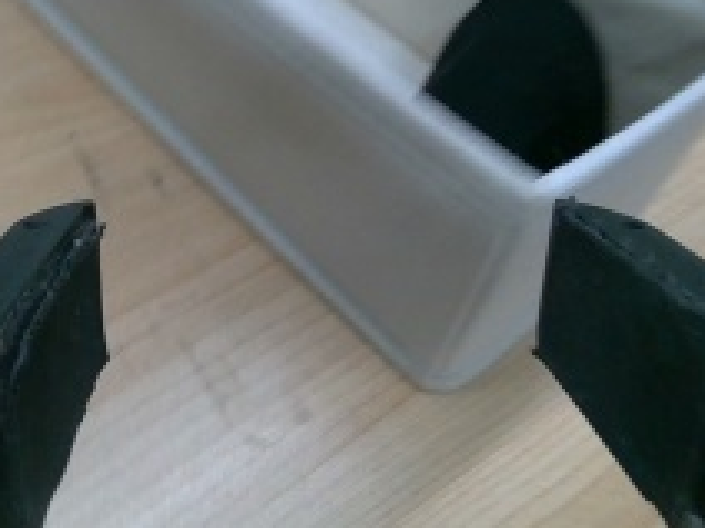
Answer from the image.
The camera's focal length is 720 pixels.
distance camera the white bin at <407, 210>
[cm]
around 18.3 cm

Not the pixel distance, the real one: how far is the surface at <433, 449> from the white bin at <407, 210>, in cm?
around 8.2 cm

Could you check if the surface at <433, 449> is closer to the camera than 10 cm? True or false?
false

